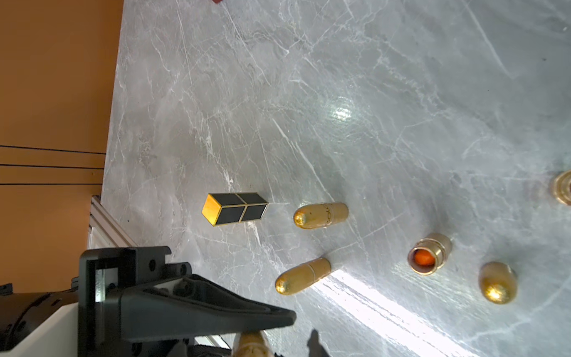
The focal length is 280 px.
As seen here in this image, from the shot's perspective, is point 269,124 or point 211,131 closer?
point 269,124

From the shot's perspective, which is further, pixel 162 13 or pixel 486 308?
pixel 162 13

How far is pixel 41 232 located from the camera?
0.54 metres

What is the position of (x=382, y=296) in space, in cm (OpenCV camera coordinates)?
(8.2, 9.6, 25.0)

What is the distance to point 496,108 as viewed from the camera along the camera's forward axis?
216mm

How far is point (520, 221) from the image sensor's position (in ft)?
0.67

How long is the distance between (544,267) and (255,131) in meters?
0.27

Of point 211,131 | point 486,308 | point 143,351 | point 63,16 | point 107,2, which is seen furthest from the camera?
point 107,2

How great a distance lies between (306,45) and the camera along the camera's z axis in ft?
0.99

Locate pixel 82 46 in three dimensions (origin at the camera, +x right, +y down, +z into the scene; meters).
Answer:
(-0.401, -0.241, 0.517)

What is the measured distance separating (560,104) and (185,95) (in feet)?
1.29

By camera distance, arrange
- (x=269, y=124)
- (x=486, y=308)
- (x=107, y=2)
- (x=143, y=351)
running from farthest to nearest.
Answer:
1. (x=107, y=2)
2. (x=269, y=124)
3. (x=486, y=308)
4. (x=143, y=351)

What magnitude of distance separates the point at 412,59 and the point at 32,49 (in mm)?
609

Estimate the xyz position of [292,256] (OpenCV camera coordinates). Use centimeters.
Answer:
(0.5, 8.0, 30.2)

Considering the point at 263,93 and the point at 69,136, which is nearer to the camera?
the point at 263,93

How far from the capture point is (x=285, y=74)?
0.31m

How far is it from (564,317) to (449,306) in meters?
0.06

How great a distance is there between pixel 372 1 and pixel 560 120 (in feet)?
0.52

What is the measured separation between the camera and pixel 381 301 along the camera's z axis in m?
0.25

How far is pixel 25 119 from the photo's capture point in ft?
1.57

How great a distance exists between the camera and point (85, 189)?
1.941 ft

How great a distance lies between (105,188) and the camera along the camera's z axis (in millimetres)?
582

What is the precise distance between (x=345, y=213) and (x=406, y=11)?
0.16 metres
